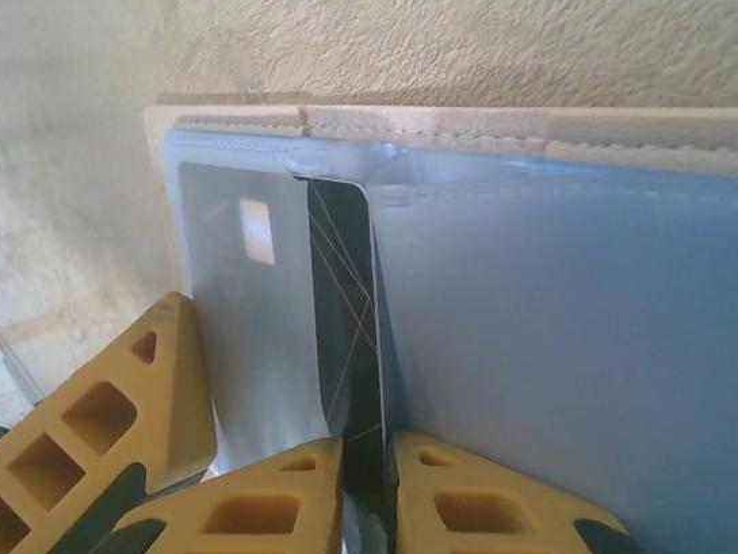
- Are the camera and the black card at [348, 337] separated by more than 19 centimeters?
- No.
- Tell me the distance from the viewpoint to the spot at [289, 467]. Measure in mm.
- Approximately 80 millimeters.
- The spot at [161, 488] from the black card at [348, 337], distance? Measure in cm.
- Approximately 5 centimeters.
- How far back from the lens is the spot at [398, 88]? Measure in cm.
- Approximately 7 centimeters.
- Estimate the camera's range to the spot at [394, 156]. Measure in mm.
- Approximately 73 millimeters.
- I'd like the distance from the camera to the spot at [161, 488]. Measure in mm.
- Approximately 97 millimeters.
